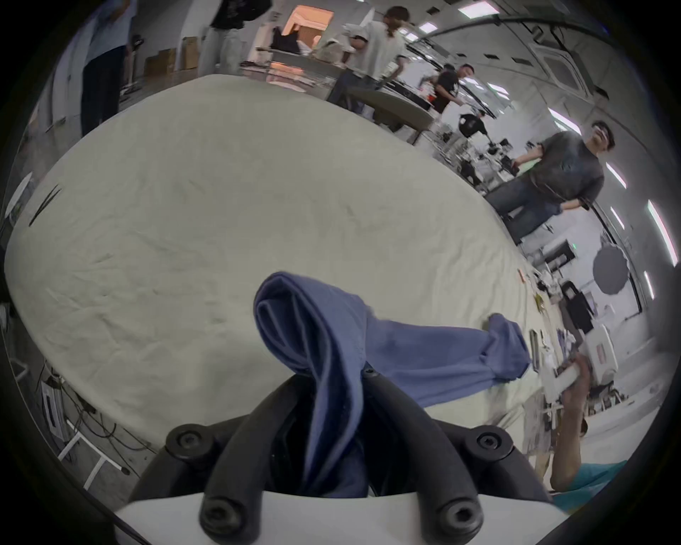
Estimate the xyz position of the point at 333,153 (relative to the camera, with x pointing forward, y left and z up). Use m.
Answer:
(0.446, 0.019, 0.299)

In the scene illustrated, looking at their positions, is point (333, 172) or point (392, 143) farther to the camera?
point (392, 143)

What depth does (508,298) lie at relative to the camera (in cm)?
52.4

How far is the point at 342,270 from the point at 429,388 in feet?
0.63

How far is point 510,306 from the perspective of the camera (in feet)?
1.67

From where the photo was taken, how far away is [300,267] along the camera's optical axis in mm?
258

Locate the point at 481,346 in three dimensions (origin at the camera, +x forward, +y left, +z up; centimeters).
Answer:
(30.4, -26.6, -14.0)

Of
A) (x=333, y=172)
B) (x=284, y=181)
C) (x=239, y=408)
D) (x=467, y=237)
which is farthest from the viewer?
(x=467, y=237)

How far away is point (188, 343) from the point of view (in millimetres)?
157

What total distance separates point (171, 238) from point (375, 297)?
0.956ft

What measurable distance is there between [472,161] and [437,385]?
5.58 m

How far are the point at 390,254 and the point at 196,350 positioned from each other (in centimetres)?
31.9

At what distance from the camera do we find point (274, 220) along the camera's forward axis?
0.903 ft

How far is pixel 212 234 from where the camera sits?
22.2cm

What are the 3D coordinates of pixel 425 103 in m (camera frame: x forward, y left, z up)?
(1.383, -0.823, 1.648)

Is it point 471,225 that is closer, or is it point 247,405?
point 247,405

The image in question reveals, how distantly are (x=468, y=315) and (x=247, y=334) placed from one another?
418mm

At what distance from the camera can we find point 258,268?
0.760ft

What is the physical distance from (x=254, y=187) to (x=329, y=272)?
186 millimetres

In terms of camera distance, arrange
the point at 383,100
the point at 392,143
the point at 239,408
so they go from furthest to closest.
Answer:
1. the point at 383,100
2. the point at 392,143
3. the point at 239,408

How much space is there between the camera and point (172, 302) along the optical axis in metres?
0.17

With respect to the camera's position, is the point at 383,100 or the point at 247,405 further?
the point at 383,100

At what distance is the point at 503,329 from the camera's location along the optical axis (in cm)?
34.0
